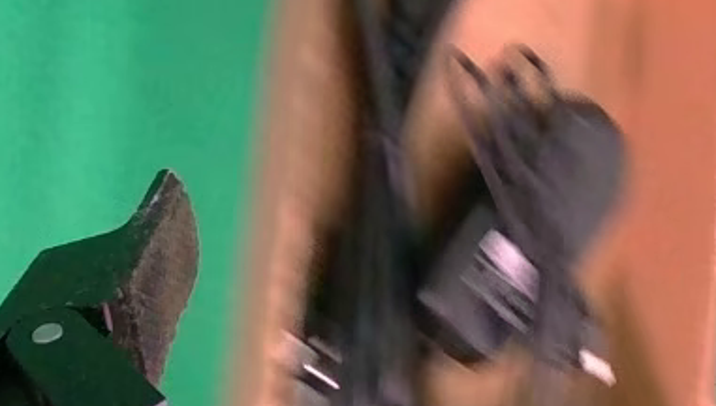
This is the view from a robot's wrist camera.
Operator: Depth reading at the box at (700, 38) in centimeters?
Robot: Around 36.2 centimetres.
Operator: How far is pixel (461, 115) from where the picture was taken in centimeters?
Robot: Around 32.4 centimetres.
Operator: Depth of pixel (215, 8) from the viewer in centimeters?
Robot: Around 26.7 centimetres.
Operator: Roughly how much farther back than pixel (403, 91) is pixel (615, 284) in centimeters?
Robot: Around 8.6 centimetres.
